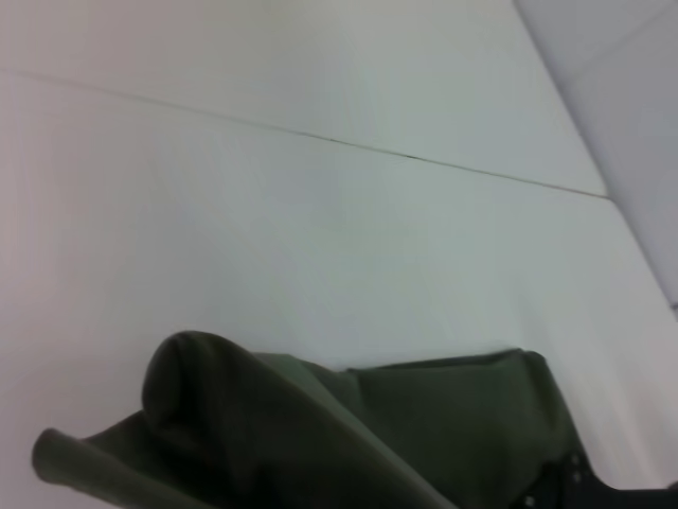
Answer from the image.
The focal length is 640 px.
1. For the log: distance between the spot at pixel [66, 405] and the spot at pixel [86, 133] (cm)?
18
2. distance from camera to the spot at pixel [25, 234] (cm)?
35
3. Okay, the spot at pixel [431, 177] versus the spot at pixel [66, 405]: which one's closer to the camera?
spot at pixel [66, 405]
4. Guess how far the spot at pixel [376, 204] is from the lens. Use cm.
57
